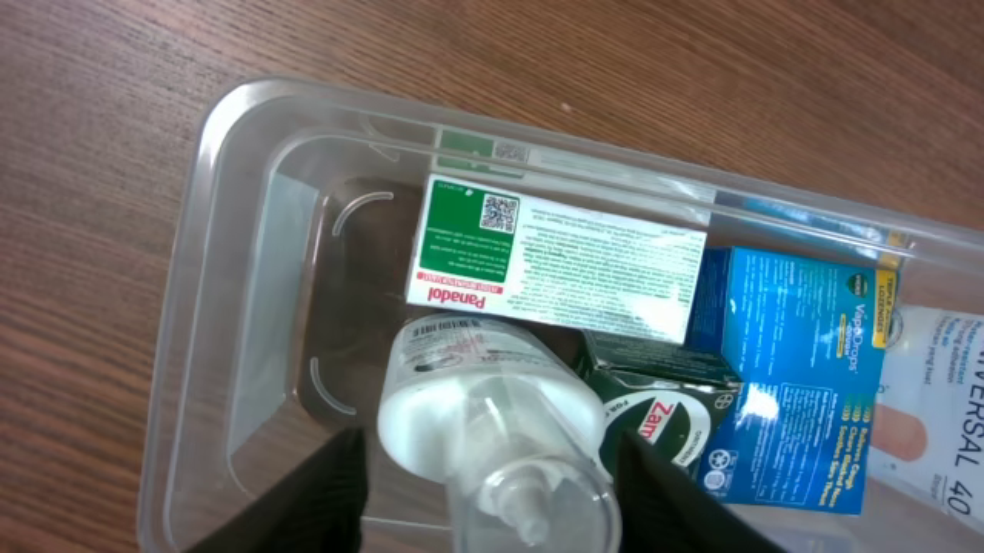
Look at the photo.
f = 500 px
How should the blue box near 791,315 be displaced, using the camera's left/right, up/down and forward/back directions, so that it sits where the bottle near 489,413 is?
Left by 12.5 cm; down by 1.6 cm; back by 9.1 cm
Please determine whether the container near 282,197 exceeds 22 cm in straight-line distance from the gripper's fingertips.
No
